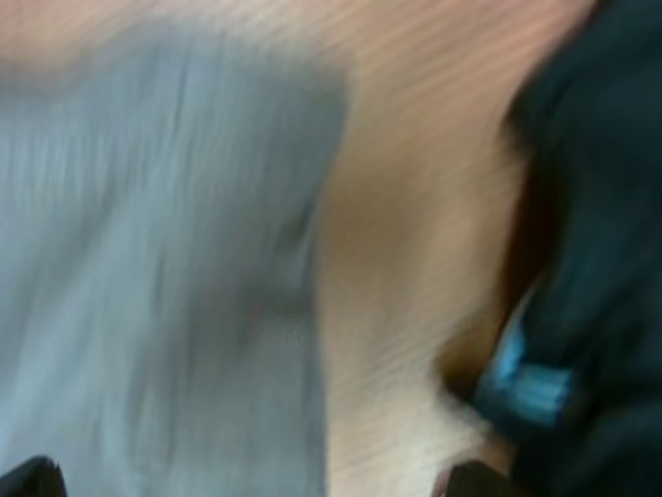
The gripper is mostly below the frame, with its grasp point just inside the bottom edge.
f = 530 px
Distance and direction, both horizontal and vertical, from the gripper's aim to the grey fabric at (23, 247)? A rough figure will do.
4 inches left and 0 inches up

